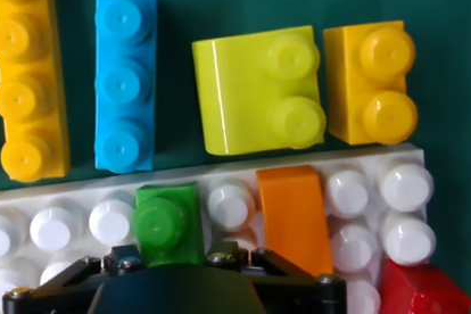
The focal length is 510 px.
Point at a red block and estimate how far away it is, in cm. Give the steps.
Pixel: (419, 291)
Edge pixels: (380, 287), (457, 287)
Apparent span = 457 − 380 = 77 px
Real span ≈ 4.1 cm
Distance from the camera = focal length × real span / apparent span = 510 × 4.1 / 77 = 27.2 cm
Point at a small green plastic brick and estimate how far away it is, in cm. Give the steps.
Pixel: (168, 229)
Edge pixels: (134, 228), (200, 223)
Apparent span = √((200 − 134)² + (228 − 223)²) = 66 px
Real span ≈ 3.7 cm
Distance from the camera = focal length × real span / apparent span = 510 × 3.7 / 66 = 28.6 cm
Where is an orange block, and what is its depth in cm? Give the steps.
Pixel: (290, 189)
Edge pixels: (266, 226), (325, 217)
Apparent span = √((325 − 266)² + (226 − 217)²) = 60 px
Real span ≈ 3.2 cm
Distance from the camera = focal length × real span / apparent span = 510 × 3.2 / 60 = 27.2 cm
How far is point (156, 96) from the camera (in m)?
0.312
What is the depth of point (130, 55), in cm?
26.4
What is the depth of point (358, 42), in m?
0.266
